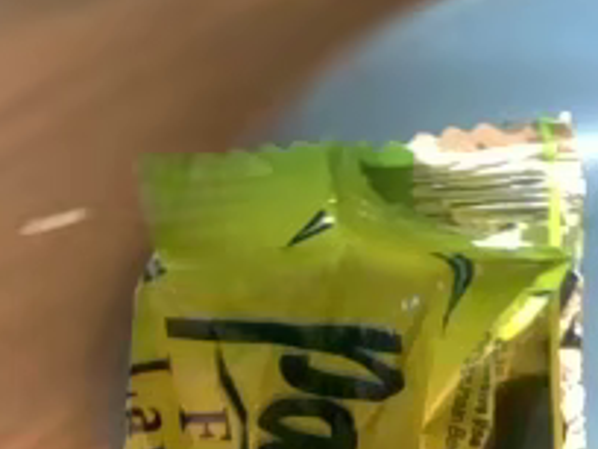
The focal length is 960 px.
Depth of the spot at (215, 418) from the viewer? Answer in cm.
8.7 cm
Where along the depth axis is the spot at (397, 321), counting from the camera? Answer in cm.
7.9 cm
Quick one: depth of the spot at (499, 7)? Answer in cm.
18.7 cm
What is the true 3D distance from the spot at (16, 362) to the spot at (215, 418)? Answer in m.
0.174 m
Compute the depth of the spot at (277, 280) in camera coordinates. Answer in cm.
8.6 cm
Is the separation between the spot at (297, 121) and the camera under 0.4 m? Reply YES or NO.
YES
